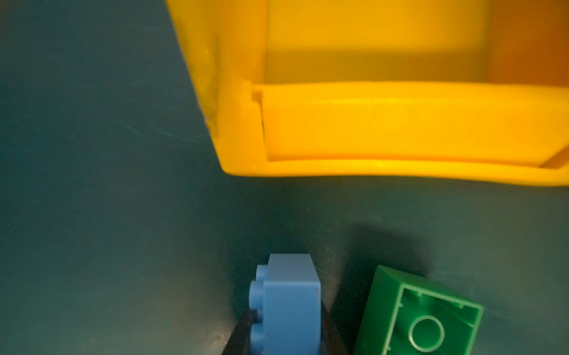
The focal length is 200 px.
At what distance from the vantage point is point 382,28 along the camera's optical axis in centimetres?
9.2

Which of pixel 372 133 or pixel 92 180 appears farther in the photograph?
pixel 92 180

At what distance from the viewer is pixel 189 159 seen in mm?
99

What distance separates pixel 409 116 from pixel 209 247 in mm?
98

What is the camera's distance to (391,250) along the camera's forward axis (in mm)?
98

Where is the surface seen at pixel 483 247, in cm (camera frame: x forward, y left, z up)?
(9.7, -10.0, -2.6)

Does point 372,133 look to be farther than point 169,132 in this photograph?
No

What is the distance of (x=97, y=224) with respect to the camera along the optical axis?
0.101 meters

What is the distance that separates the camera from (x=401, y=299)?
8.7 centimetres

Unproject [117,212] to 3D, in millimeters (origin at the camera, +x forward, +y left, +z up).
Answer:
(100, 83, -10)

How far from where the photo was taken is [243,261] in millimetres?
100

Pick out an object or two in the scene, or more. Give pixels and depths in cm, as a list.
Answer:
- light blue lego [289,307]: 6.8 cm
- green lego [424,316]: 7.8 cm

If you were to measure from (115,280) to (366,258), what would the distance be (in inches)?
5.01

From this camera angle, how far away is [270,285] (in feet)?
0.225

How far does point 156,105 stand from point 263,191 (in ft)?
0.218

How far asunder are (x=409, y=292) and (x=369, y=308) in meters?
0.019

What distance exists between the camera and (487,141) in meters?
0.063
